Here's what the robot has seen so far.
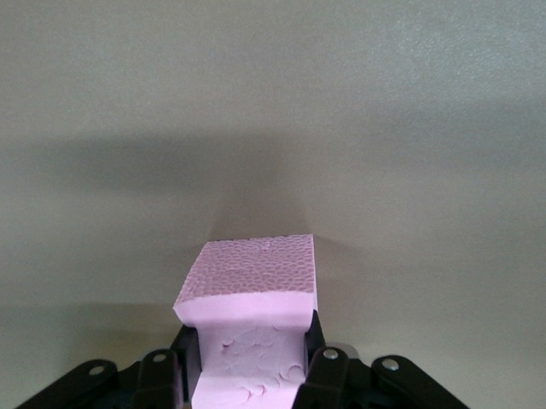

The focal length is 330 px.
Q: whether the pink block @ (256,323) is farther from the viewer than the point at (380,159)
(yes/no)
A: no
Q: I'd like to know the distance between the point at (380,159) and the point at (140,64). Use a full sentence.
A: The straight-line distance between the point at (380,159) and the point at (140,64) is 130 mm.
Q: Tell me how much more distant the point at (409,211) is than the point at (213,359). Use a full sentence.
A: The distance from the camera to the point at (409,211) minus the distance to the point at (213,359) comes out to 36 mm.
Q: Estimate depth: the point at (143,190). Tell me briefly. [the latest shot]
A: The point at (143,190) sits 183 mm from the camera.
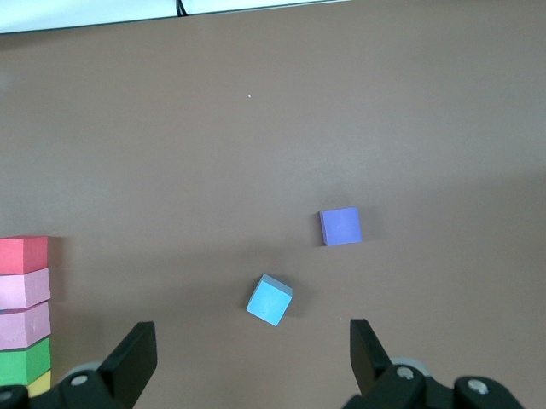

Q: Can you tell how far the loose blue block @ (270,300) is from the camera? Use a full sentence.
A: Relative to the camera, the loose blue block @ (270,300) sits at a depth of 566 mm.
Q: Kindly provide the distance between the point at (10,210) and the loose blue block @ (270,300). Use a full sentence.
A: The segment joining the point at (10,210) and the loose blue block @ (270,300) has a length of 536 mm.
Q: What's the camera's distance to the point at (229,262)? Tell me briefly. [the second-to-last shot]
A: The point at (229,262) sits 159 mm from the camera.
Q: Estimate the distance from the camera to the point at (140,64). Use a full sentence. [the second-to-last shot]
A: Seen from the camera, the point at (140,64) lies at a depth of 164 mm.
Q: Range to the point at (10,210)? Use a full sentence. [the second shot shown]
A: The distance between the lens and the point at (10,210) is 638 mm.
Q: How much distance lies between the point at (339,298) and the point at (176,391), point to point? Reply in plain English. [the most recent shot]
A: Straight-line distance, the point at (339,298) to the point at (176,391): 362 mm.
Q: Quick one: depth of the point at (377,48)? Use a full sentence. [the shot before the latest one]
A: The point at (377,48) lies at roughly 153 mm from the camera.
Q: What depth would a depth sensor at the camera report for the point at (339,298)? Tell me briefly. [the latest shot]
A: The point at (339,298) is at a depth of 621 mm.
